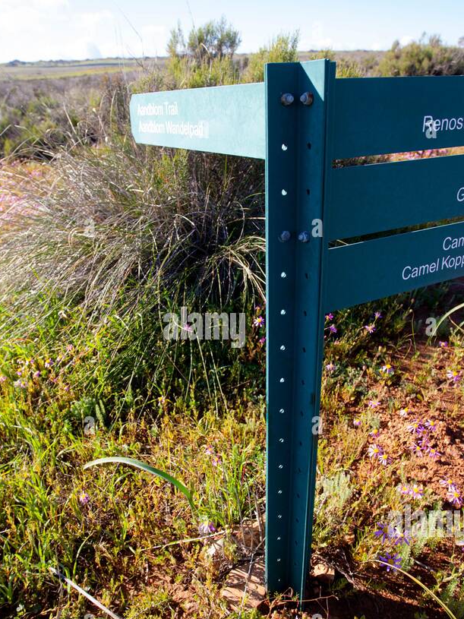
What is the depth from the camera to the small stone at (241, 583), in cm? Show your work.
Opposite edges: (256, 560), (256, 608)
True size across the line of sight ≈ 19.0 cm
Size in pixels = 608 - 560 = 48 px
Focal length ≈ 490 px
Distance from the camera = focal length × true size / size in pixels = 490 × 19.0 / 48 = 194.0 cm
